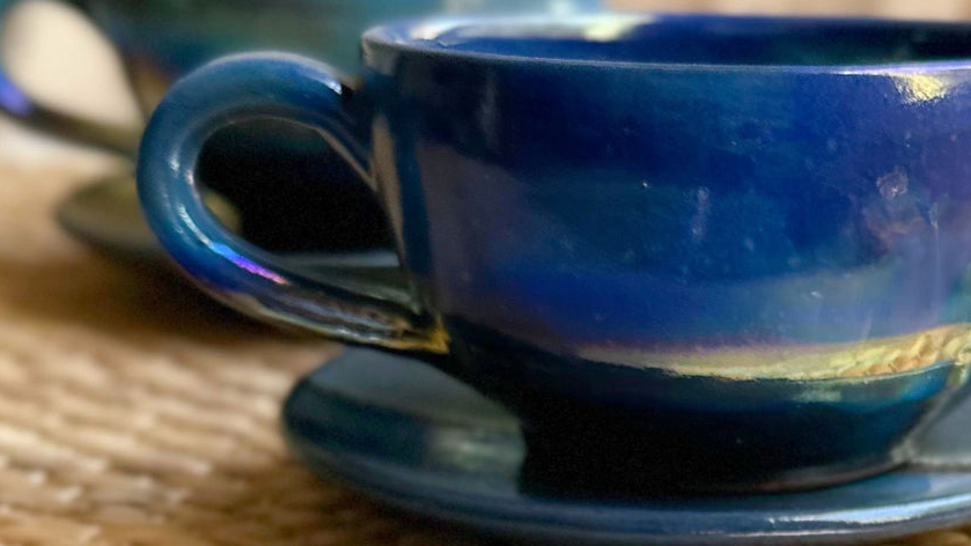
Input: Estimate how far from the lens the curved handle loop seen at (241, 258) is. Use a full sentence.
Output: By my estimate, the curved handle loop seen at (241, 258) is 41.0 cm from the camera.
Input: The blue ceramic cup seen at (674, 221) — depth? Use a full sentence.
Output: The camera depth at the blue ceramic cup seen at (674, 221) is 37.9 cm.
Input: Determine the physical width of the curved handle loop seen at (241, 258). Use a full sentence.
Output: The real width of the curved handle loop seen at (241, 258) is roughly 3.4 cm.
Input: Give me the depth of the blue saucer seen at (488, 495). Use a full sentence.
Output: Relative to the camera, the blue saucer seen at (488, 495) sits at a depth of 39.2 cm.
